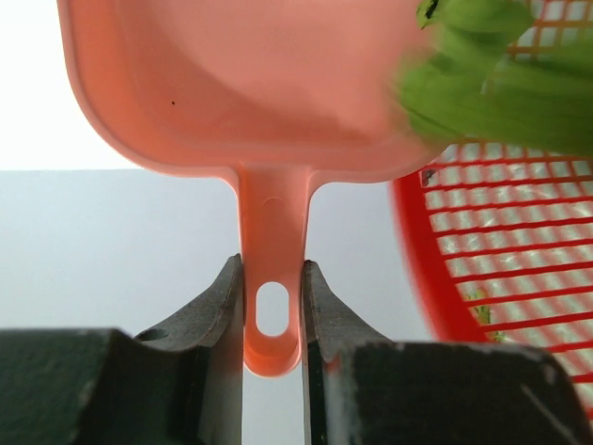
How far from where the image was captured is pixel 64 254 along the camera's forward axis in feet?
2.044

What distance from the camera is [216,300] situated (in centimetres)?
9.9

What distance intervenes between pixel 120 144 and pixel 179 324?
2.94 inches

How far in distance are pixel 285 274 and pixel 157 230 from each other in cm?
55.5

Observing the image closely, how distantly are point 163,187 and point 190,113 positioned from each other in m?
0.547

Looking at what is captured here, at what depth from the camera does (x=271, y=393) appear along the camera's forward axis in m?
0.593

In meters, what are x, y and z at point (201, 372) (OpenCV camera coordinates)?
(-0.017, 0.027, 0.065)

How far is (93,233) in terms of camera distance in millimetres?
633

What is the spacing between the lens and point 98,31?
126 millimetres

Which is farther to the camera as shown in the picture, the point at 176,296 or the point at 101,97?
the point at 176,296

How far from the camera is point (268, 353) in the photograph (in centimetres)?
14.3

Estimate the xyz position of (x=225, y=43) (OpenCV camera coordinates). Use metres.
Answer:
(-0.028, -0.070, 0.143)

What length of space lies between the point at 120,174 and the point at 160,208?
0.098 m

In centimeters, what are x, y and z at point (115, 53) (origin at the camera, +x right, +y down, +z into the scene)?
(-6.7, -6.2, 13.4)

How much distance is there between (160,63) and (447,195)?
5.31 inches

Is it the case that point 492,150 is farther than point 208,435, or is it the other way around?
point 492,150

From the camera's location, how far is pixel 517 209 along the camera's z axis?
16.6 cm

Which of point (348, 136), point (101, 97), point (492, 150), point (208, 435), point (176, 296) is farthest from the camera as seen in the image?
point (176, 296)

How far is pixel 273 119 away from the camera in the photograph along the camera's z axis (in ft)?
0.494

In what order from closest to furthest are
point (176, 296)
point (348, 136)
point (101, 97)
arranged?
point (101, 97) < point (348, 136) < point (176, 296)

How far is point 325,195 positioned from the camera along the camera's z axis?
0.674 meters

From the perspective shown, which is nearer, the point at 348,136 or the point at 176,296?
the point at 348,136

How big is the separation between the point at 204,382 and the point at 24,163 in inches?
31.67
